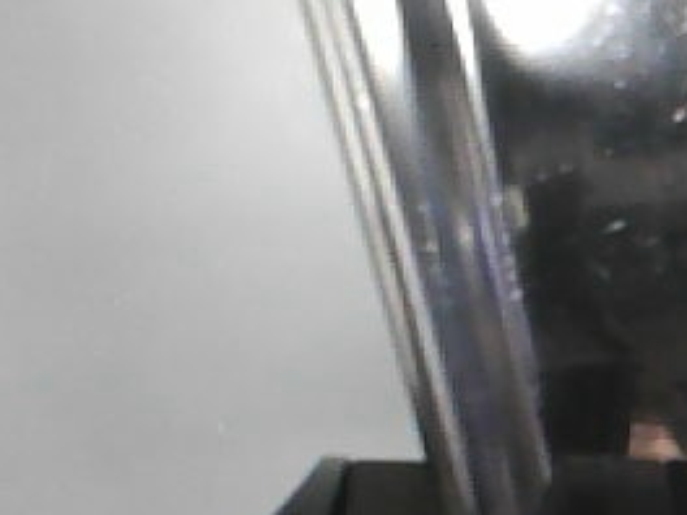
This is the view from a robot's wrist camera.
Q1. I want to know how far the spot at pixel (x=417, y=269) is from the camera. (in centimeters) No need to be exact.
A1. The depth is 14 centimeters.

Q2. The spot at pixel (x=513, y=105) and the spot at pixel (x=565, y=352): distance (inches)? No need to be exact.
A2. Straight line: 1 inch.

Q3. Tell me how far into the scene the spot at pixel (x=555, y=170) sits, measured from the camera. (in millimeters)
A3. About 144 millimeters from the camera.

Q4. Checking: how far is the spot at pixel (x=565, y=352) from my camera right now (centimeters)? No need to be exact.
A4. Around 15 centimeters.

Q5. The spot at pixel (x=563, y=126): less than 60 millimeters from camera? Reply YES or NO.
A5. NO

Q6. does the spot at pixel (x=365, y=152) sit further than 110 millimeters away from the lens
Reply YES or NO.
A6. YES

